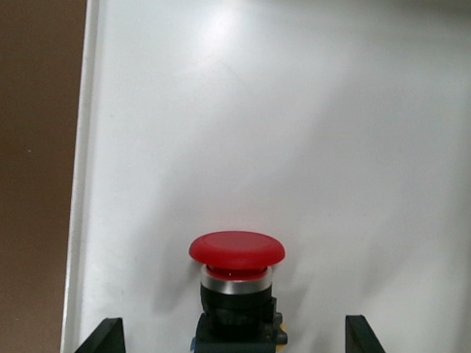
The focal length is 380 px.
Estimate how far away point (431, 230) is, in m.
0.18
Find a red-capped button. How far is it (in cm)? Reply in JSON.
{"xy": [241, 253], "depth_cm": 14.3}
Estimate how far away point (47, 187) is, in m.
0.31
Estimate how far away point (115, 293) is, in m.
0.17
